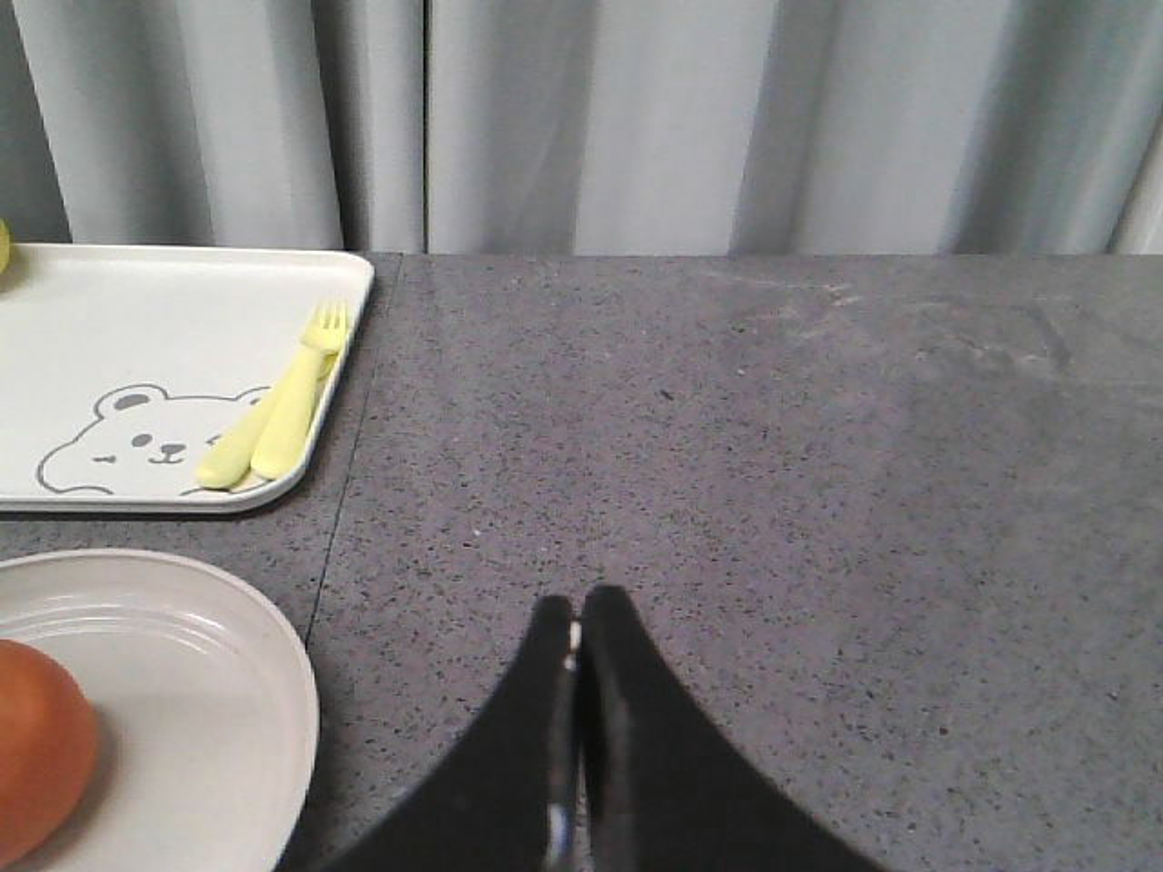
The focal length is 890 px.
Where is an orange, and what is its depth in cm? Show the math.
Position in the image: (46, 716)
Edge pixels: (48, 656), (48, 836)
Span in the image = 836 - 656 = 180 px
Actual span ≈ 5.3 cm
Depth = focal length · actual span / span in the image = 890 · 5.3 / 180 = 26.2 cm
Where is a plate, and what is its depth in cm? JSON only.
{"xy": [195, 676], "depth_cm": 33.7}
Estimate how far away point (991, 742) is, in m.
0.330
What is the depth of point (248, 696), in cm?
32.7
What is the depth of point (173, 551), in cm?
39.4
